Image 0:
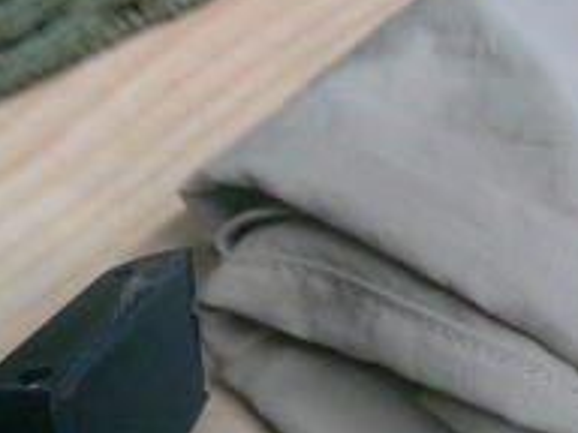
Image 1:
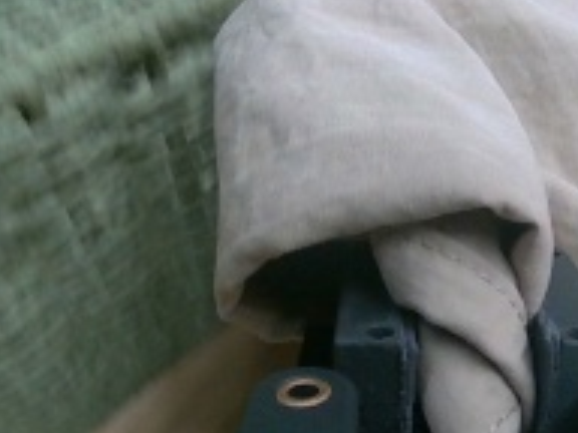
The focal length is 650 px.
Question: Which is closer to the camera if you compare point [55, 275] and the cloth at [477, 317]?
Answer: the cloth at [477, 317]

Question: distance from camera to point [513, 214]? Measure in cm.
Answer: 7.9 cm

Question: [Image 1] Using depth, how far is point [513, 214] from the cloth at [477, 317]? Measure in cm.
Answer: 1.4 cm

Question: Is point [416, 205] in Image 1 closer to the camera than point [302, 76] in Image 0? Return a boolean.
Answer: true

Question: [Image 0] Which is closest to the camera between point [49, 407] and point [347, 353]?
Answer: point [49, 407]

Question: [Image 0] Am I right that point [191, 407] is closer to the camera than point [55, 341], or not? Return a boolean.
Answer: false

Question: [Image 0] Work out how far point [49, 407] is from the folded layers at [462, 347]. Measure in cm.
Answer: 4.8 cm

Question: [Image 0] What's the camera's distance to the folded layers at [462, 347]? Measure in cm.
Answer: 8.2 cm

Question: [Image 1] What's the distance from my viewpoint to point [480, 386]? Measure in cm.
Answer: 7.6 cm

